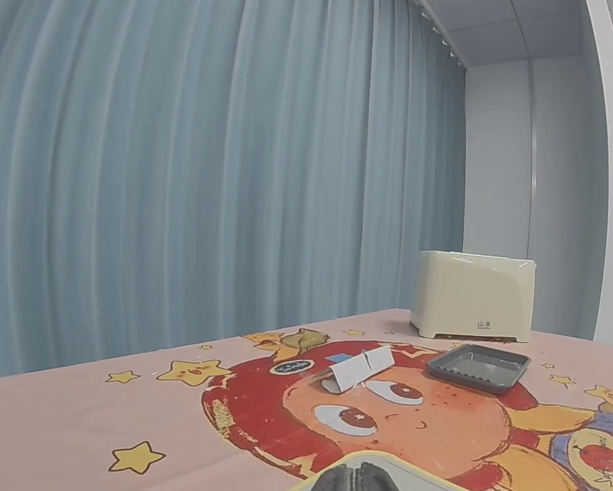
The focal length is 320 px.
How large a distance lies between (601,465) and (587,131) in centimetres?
293.8

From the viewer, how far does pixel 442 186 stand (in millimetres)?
2282

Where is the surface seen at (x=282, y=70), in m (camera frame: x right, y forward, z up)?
(-0.102, 1.181, 0.679)

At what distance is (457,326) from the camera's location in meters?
0.51

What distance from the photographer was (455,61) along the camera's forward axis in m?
2.56

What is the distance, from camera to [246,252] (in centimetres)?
112.8

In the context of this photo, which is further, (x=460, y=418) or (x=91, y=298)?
(x=91, y=298)

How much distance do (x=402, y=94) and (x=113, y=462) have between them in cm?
212.1

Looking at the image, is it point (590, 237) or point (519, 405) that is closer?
point (519, 405)

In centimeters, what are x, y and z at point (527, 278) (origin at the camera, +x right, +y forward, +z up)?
(40.7, 49.9, -4.7)

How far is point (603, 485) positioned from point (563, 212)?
2724 mm

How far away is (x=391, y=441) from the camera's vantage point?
199mm

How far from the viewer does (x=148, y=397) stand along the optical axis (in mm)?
260

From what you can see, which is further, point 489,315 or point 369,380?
point 489,315

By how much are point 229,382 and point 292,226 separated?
3.256ft

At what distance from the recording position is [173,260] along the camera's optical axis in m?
0.91

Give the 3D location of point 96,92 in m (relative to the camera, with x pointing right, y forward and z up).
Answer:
(-0.557, 0.745, 0.423)

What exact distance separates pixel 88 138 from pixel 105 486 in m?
0.86

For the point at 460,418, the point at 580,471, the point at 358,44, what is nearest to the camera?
the point at 580,471

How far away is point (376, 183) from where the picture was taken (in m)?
1.64

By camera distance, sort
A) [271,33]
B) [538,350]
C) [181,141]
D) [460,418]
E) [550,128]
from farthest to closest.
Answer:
[550,128], [271,33], [181,141], [538,350], [460,418]

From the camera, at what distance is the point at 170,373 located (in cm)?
32.0

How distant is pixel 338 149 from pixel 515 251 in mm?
1877
